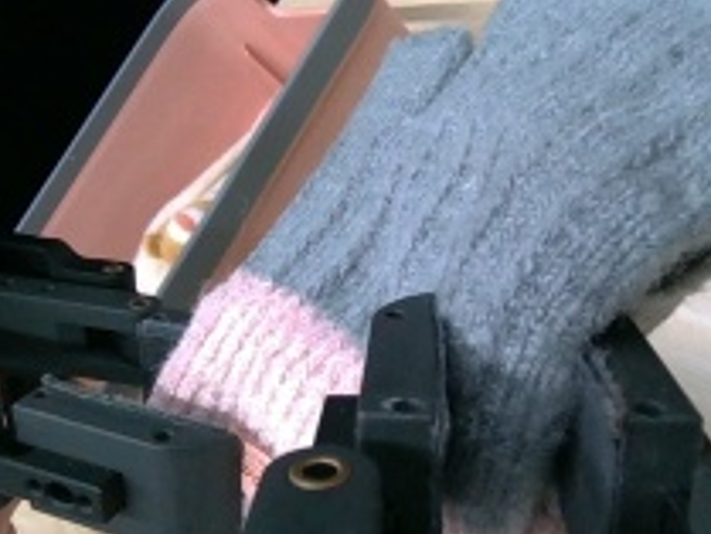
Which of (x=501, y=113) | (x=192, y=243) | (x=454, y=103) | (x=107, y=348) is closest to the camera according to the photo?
(x=501, y=113)

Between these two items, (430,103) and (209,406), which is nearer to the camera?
(209,406)

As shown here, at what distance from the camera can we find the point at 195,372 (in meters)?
0.125

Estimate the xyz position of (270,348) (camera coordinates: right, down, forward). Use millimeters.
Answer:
(-13, 13, 120)

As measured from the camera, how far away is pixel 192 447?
0.122m

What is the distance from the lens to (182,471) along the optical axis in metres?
0.123

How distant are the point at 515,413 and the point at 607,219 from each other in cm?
2.6

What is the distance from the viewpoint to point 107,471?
12.7 centimetres

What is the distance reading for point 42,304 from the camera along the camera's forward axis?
0.176 m

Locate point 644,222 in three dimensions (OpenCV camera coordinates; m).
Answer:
(0.035, -0.005, 0.086)

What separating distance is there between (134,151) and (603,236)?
1.356 ft

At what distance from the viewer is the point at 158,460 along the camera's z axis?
4.83 inches

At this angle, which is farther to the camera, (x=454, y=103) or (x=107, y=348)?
(x=107, y=348)

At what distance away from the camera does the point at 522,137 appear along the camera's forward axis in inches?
4.26

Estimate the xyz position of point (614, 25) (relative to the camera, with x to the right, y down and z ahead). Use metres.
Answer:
(0.039, -0.036, 0.108)

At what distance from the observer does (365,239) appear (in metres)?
0.134

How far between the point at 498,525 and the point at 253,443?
0.048m

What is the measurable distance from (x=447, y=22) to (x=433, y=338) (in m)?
0.364

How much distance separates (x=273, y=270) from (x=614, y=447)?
7.7 cm

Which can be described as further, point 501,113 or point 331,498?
point 501,113

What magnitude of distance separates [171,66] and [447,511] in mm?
421

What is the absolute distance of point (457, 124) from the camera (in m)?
0.133

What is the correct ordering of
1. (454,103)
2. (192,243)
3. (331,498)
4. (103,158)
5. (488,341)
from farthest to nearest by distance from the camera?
(103,158) > (192,243) > (454,103) > (488,341) > (331,498)
